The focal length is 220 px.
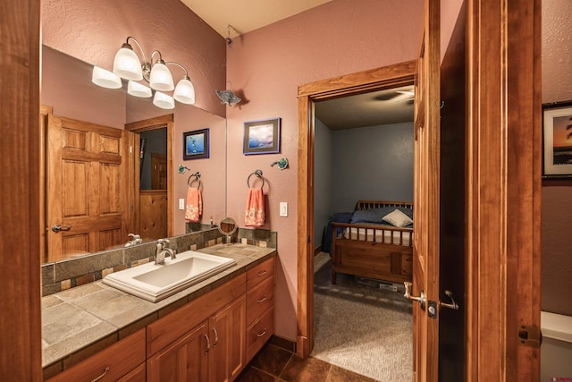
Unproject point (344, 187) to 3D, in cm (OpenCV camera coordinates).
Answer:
(141, -9, 539)

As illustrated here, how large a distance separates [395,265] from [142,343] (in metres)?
2.65

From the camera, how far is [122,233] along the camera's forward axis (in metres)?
1.43

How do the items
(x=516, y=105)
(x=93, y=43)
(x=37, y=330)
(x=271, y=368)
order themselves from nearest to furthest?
(x=37, y=330), (x=516, y=105), (x=93, y=43), (x=271, y=368)

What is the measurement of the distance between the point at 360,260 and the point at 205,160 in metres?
2.26

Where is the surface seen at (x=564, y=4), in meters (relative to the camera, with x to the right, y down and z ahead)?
(1.09, -0.73, 0.88)

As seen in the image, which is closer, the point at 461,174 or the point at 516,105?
the point at 516,105

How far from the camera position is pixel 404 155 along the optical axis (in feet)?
15.9

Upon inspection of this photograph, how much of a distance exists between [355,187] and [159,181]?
440cm

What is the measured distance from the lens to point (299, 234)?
183 centimetres

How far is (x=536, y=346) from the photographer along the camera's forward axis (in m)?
0.52

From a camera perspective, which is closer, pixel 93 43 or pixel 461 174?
pixel 461 174

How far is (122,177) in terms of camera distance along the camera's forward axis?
143cm

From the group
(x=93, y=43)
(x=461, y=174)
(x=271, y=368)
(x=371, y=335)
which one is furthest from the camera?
(x=371, y=335)

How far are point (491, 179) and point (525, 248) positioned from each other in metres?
0.18

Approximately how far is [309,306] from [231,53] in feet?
7.82

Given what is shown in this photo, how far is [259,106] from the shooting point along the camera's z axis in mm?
1998

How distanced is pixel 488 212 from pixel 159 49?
2.06 m

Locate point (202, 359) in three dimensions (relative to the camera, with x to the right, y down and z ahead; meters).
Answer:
(-0.46, 0.92, 1.24)

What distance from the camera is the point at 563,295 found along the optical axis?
957 millimetres

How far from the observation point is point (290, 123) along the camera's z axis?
186 centimetres

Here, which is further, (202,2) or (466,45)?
(202,2)

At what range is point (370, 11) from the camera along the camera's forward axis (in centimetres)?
158
